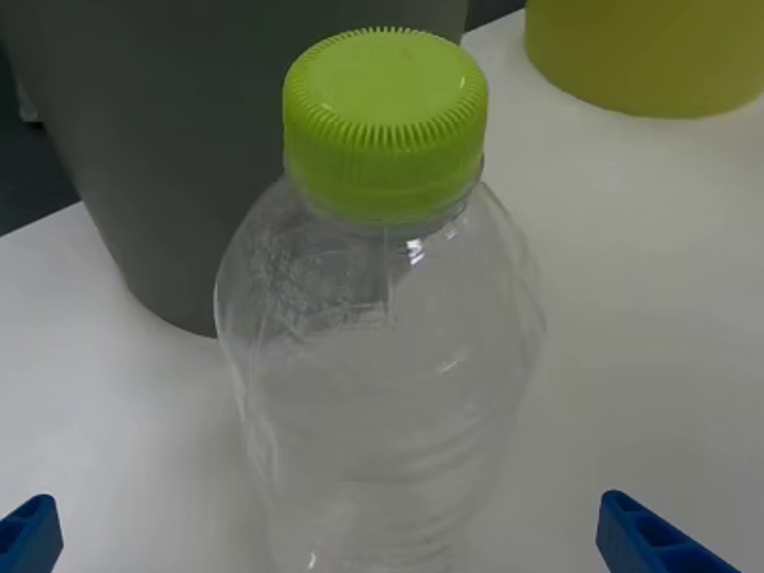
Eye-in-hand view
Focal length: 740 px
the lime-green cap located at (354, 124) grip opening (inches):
1.1
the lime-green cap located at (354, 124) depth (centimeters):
10.0
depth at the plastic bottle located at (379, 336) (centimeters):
12.6
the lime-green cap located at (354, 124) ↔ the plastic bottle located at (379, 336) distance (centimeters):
4.0
